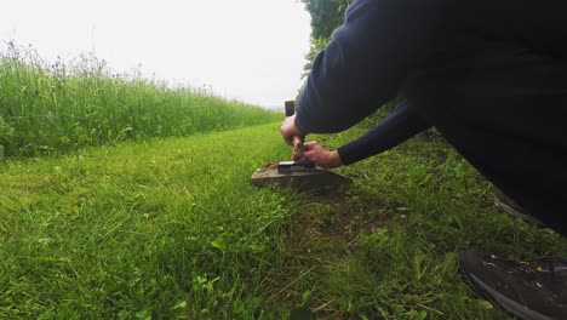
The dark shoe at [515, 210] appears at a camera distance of 82.0 cm.
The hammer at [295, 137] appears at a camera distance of 81.5 cm.
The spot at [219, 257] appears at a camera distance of 63.5 cm.
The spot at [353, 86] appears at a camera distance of 58.6 cm.
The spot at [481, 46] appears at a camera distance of 52.7 cm.
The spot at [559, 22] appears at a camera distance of 48.0 cm.
